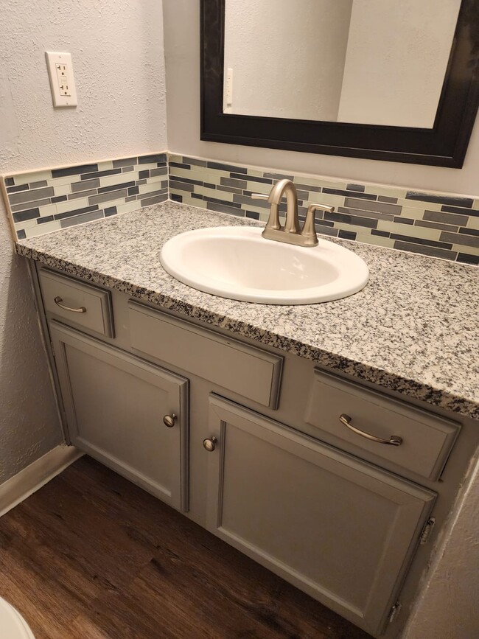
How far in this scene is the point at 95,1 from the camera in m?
1.04

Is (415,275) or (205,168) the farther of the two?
(205,168)

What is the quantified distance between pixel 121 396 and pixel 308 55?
991 mm

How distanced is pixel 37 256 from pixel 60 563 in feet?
2.78

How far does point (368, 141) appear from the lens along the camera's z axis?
1031mm

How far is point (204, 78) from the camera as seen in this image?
3.95 ft

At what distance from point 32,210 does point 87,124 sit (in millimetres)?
280

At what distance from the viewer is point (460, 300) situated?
2.86 feet

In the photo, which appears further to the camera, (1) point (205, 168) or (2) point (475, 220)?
(1) point (205, 168)

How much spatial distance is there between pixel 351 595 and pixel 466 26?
122cm

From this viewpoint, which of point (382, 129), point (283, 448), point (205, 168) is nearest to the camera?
point (283, 448)

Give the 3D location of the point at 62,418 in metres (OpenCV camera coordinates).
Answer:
(-0.57, 0.32, 1.35)

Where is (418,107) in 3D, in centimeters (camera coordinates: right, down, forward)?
(41, -48, 95)

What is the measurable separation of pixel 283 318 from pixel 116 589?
90 cm

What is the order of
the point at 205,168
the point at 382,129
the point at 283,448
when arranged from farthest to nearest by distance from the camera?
the point at 205,168 > the point at 382,129 > the point at 283,448

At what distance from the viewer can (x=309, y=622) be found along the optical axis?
42.4 inches

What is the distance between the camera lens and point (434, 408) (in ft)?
2.16

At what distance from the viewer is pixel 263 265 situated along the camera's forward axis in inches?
44.7

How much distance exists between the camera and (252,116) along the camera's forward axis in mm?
1173

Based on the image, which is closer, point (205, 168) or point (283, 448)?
point (283, 448)

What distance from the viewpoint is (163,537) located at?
1.25 meters

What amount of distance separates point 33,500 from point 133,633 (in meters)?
0.54

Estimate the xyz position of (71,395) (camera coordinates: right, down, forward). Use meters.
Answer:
(-0.51, 0.23, 1.26)
